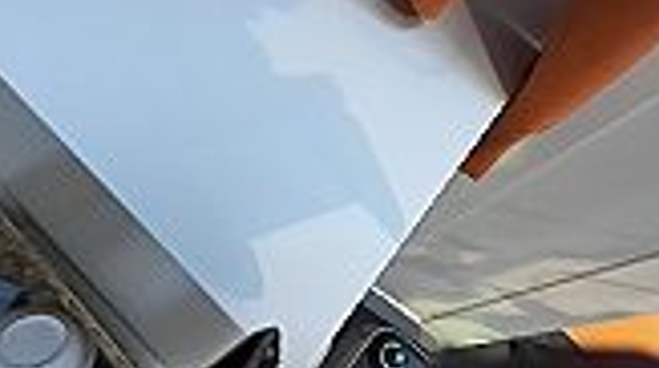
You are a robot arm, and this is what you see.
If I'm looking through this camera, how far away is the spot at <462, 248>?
From where the picture was taken, the spot at <462, 248> is about 65.7 cm away.
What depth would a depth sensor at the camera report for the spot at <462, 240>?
The spot at <462, 240> is at a depth of 64.2 cm.
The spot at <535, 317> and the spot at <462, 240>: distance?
The spot at <535, 317> and the spot at <462, 240> are 21.1 cm apart.
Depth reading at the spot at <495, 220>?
The distance from the camera to the spot at <495, 220> is 57.8 cm.
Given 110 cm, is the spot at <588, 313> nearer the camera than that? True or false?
true
